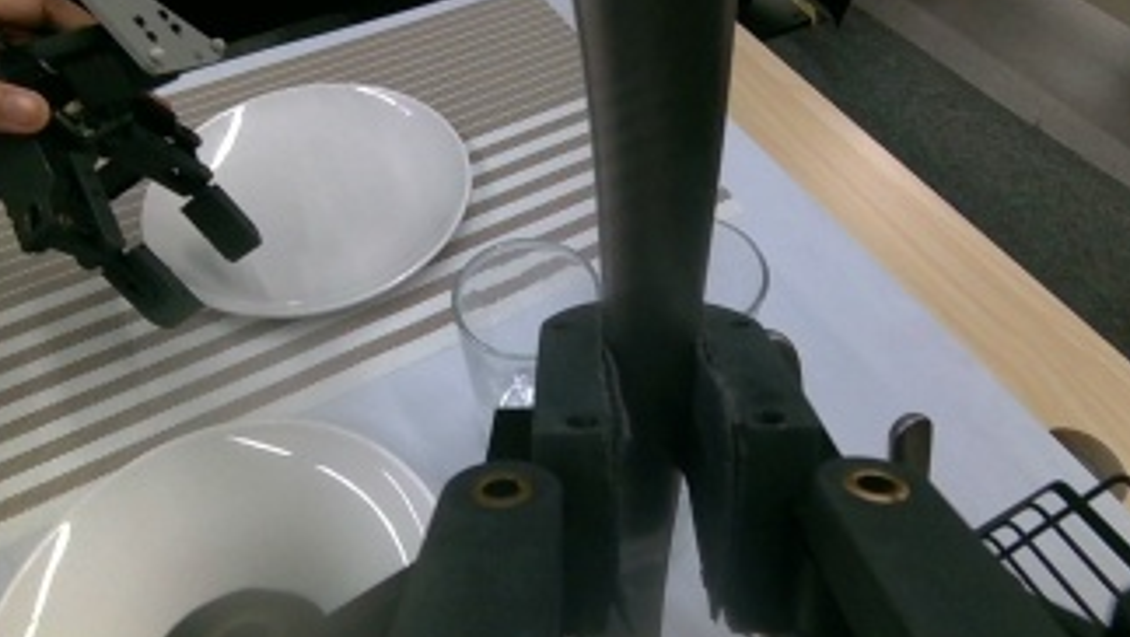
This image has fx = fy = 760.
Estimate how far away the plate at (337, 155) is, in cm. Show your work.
Physical span ≈ 20.0 cm
Edges: (145, 201), (467, 201)
Span in the image = 467 - 145 = 322 px
Depth = focal length * physical span / span in the image = 760 * 20.0 / 322 = 47.2 cm
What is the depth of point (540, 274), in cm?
34.1
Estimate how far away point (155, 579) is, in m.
0.344
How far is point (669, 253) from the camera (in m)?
0.082
